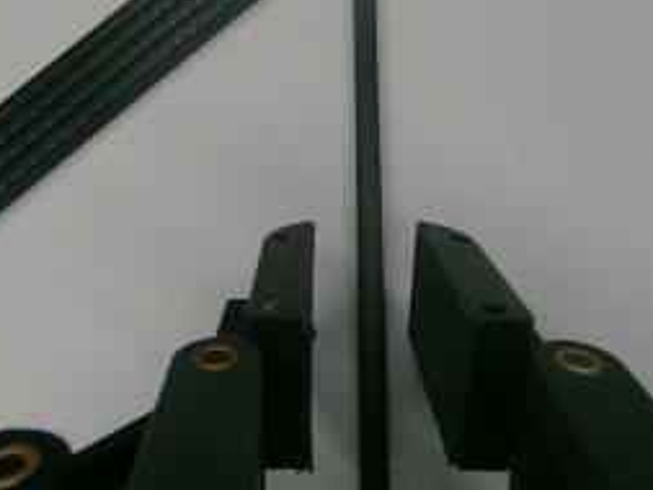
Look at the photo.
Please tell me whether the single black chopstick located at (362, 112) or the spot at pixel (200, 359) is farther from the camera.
the single black chopstick located at (362, 112)
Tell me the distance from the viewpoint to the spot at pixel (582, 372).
66 mm
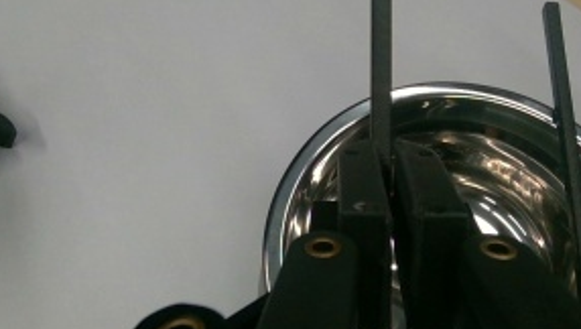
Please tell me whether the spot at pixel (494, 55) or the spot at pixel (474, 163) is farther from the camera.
the spot at pixel (494, 55)
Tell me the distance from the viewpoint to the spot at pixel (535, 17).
259 mm
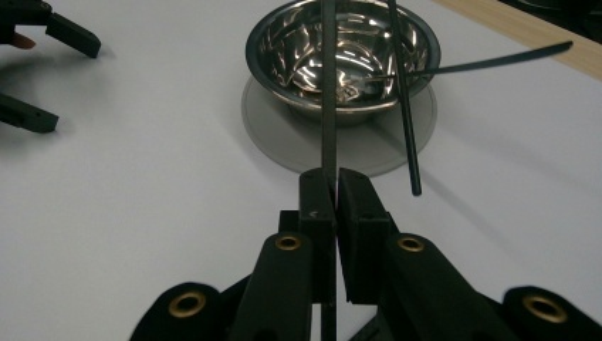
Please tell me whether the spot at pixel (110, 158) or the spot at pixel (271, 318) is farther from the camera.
the spot at pixel (110, 158)
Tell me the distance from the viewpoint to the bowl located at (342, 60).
269 mm
